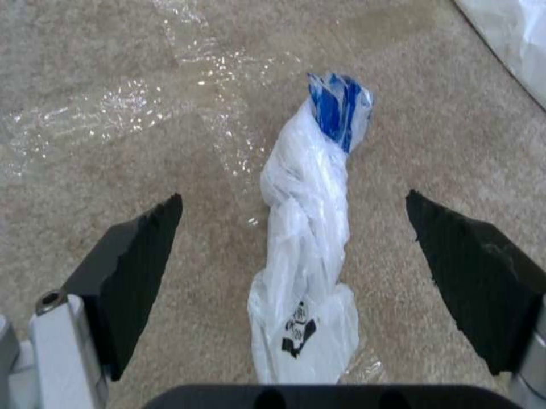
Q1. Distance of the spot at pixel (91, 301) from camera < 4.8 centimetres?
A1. No.

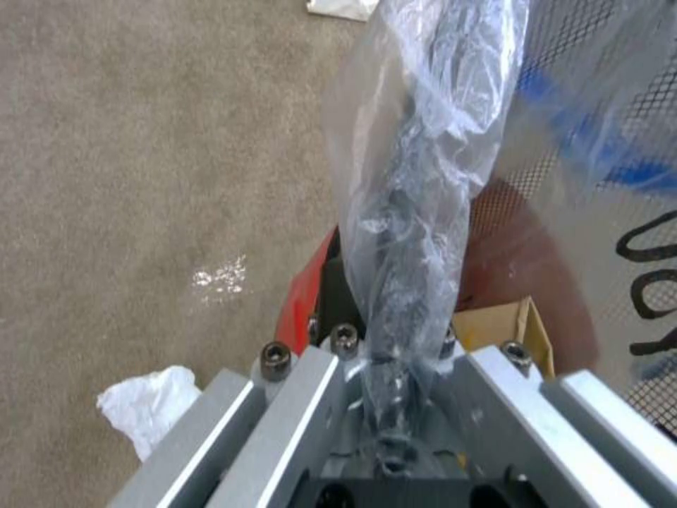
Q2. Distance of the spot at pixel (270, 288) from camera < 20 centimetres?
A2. No.

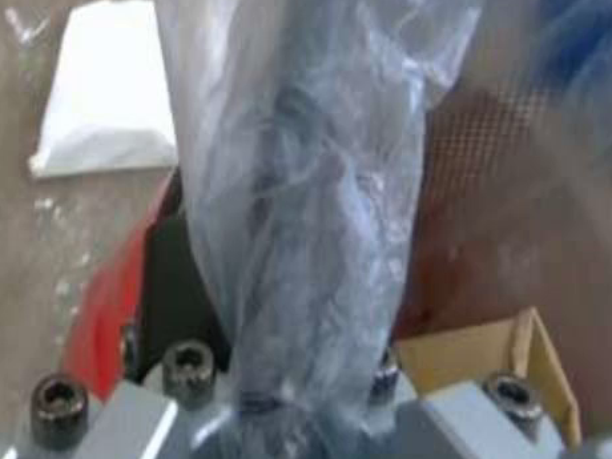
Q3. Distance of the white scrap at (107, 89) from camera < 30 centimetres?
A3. No.

